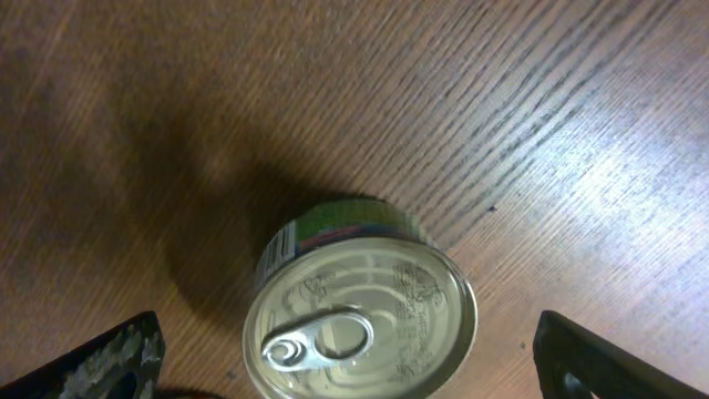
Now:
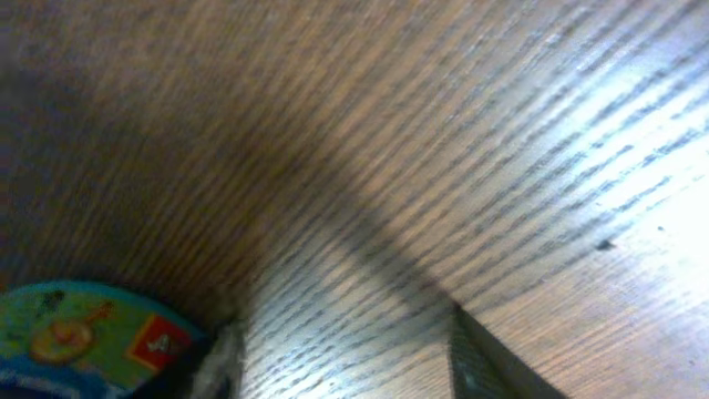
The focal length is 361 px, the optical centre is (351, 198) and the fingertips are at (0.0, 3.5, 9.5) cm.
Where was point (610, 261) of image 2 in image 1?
[497, 218]
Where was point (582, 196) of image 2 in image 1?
[473, 180]
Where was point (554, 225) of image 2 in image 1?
[461, 199]
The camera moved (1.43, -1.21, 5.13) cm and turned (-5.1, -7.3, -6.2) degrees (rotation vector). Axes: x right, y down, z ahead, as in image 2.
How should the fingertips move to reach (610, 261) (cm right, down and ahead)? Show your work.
Same point in image 1: (497, 218)
Lens distortion: small
With the camera's turn undone = (497, 218) rotated by (5.1, 7.3, 6.2) degrees = (552, 205)
Shift in x = 552 - 610 = -58 px
Pixels from centre = 552 - 351 = 201 px
Depth = (focal length * move right - pixels from centre * move ahead) / shift = (361 * 1.43 - 201 * 5.13) / (-58) = (516.23 - 1031.13) / (-58) = -514.9 / (-58) = 8.9 cm
Right of the camera ≈ 6.5 cm
Down from the camera ≈ 1.6 cm
Offset = (right, down, depth) - fingertips = (6.5, 1.6, 8.9) - (0.0, 3.5, 9.5) = (6.5, -1.9, -0.6) cm
Between the fingers? no
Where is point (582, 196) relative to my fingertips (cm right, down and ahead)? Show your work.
Same point in image 1: (473, 180)
Lens distortion: small
With the camera's turn undone = (473, 180) rotated by (5.1, 7.3, 6.2) degrees = (531, 162)
Shift in x = 531 - 582 = -51 px
Pixels from centre = 531 - 351 = 180 px
Depth = (focal length * move right - pixels from centre * move ahead) / shift = (361 * 1.43 - 180 * 5.13) / (-51) = (516.23 - 923.4) / (-51) = -407.17 / (-51) = 8.0 cm
Right of the camera = (x - centre x) * depth / focal length = (582 - 351) * 8.0 / 361 = 5.1 cm
Down from the camera = (y - centre y) * depth / focal length = (196 - 198) * 8.0 / 361 = 0.0 cm
Offset = (right, down, depth) - fingertips = (5.1, 0.0, 8.0) - (0.0, 3.5, 9.5) = (5.1, -3.5, -1.5) cm
Between the fingers? no
